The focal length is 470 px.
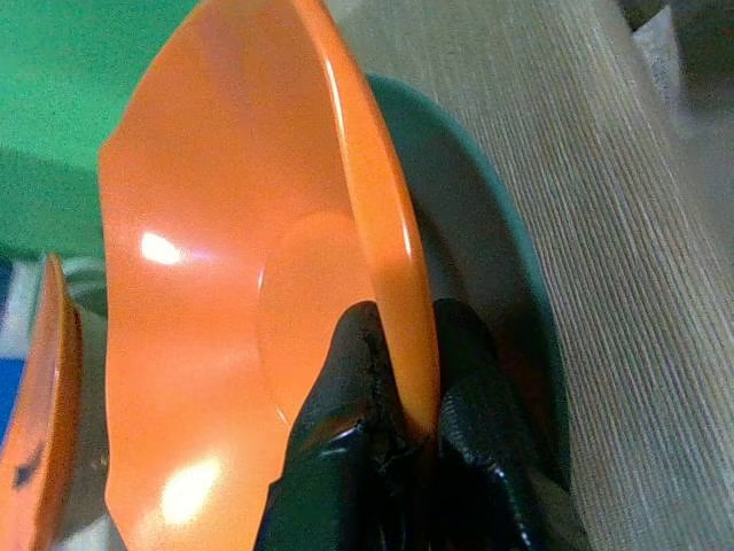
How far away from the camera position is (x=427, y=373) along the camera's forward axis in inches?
2.53

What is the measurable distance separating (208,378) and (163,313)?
33mm

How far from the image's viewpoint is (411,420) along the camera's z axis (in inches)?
2.56

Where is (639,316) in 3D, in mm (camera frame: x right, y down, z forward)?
(67, 10, 114)

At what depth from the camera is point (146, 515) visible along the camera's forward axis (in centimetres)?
18.0

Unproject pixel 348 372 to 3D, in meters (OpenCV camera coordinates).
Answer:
(-0.003, 0.015, 0.069)

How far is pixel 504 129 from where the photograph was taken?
14.8 centimetres

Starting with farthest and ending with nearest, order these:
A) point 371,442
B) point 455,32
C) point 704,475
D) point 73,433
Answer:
point 73,433 → point 455,32 → point 704,475 → point 371,442

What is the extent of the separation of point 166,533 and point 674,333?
182 millimetres

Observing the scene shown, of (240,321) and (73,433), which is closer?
(240,321)

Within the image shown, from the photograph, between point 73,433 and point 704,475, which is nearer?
point 704,475

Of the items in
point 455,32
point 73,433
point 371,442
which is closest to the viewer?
point 371,442

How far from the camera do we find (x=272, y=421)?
17.9cm

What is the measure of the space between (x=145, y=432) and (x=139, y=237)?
81mm

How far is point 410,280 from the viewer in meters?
0.063

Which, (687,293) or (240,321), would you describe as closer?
(687,293)

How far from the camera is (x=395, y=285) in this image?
2.49 inches

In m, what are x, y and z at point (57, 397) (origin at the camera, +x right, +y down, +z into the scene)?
(-0.165, 0.066, 0.248)

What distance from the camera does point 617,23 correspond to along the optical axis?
13.8 cm

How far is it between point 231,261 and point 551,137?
0.403 feet

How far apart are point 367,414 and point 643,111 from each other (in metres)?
0.117

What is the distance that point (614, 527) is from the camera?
10.8cm

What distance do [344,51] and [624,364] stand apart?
9.7 centimetres
